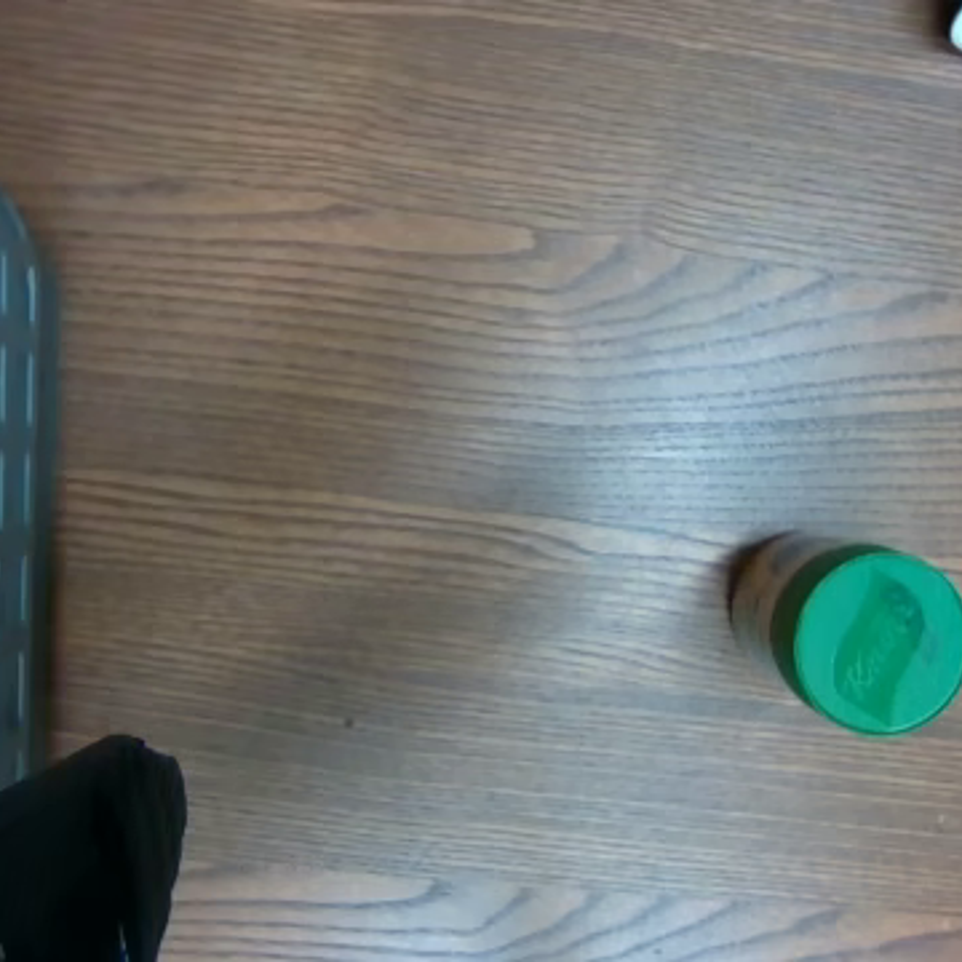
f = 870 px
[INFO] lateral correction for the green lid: right 10.5 cm
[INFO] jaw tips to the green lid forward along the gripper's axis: 18.0 cm
